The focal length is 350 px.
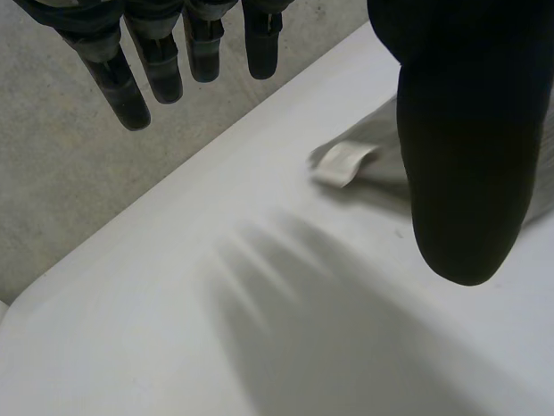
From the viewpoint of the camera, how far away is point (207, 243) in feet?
1.165

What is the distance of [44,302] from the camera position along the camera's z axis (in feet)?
1.599

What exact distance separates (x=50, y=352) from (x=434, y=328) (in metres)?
0.377

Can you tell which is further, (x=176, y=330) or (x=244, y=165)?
(x=244, y=165)

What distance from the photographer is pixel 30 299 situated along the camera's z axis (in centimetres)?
52.9

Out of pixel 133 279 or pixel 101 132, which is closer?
pixel 133 279

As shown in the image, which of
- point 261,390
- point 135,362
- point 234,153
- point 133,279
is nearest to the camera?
point 261,390

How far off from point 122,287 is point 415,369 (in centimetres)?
32.9

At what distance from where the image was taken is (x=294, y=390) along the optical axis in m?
0.174

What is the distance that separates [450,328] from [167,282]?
260mm

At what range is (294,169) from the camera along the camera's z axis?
0.378 metres

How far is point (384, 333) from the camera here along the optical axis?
17.0cm

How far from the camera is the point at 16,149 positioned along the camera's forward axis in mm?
543

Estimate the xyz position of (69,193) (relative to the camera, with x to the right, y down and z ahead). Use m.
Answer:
(-0.352, -0.025, 0.589)

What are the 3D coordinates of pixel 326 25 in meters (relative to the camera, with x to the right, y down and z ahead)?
(0.101, -0.370, 0.711)

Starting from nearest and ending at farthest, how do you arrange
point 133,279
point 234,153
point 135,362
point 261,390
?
1. point 261,390
2. point 135,362
3. point 133,279
4. point 234,153

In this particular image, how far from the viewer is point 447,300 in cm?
16.7

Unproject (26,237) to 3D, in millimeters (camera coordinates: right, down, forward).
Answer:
(-419, 50, 578)

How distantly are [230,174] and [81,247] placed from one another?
31.7cm

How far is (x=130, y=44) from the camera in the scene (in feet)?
1.867

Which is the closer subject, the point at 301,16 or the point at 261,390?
the point at 261,390

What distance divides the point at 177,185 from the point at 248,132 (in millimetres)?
143

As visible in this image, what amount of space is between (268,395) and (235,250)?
5.96 inches
